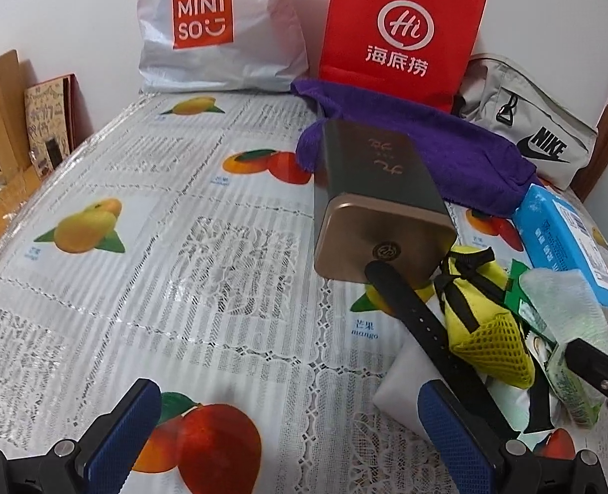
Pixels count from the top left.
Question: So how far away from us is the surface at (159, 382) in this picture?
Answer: 13.6 centimetres

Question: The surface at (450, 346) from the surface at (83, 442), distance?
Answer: 15.8 centimetres

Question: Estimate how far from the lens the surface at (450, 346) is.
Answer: 13.7 centimetres

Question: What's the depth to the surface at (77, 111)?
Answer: 55.4 centimetres

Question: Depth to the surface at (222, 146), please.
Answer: 29.9 centimetres

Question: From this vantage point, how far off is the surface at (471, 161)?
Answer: 38.6 centimetres

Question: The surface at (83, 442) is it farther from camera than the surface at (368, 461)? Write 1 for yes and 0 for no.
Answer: 0

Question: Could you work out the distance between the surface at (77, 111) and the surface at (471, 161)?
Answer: 83.2 centimetres

